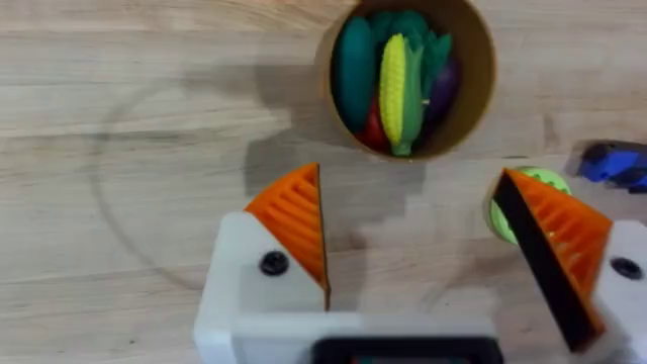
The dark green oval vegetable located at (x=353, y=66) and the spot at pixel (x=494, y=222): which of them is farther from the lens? the spot at pixel (x=494, y=222)
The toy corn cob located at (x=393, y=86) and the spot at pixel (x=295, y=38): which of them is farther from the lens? the spot at pixel (x=295, y=38)
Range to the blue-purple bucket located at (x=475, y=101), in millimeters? ~319 mm
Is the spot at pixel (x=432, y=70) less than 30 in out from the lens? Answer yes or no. yes
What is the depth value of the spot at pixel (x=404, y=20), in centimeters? ~31.8 cm
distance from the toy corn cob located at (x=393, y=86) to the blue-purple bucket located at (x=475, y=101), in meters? ~0.084 m
